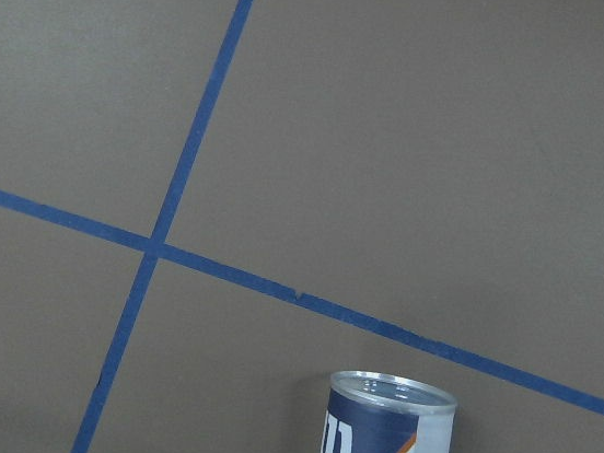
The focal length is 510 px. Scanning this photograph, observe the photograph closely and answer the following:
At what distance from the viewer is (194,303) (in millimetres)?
344

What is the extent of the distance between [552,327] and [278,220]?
0.206 metres

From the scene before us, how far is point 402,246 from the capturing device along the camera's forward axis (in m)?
0.354

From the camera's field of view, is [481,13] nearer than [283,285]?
No

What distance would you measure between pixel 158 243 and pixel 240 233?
0.184 feet

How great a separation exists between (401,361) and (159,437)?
17.0 cm

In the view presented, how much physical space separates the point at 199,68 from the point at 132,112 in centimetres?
5.5

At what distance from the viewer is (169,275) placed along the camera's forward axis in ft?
1.133

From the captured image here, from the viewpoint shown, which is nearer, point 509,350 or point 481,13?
point 509,350

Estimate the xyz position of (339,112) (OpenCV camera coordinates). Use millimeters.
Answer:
(27, -81, 361)

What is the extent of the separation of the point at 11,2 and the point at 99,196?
0.150m

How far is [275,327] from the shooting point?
344 millimetres

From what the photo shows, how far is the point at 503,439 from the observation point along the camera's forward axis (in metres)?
0.344

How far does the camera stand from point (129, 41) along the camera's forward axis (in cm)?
35.9

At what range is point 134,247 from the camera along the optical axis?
0.346 metres

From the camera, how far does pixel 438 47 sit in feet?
1.210

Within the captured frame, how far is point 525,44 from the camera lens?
1.220 ft

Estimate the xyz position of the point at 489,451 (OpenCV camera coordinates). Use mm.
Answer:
(129, 154, 343)

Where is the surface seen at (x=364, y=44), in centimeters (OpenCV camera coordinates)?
(4.5, -13.0, 36.7)

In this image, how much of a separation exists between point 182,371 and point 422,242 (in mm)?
187
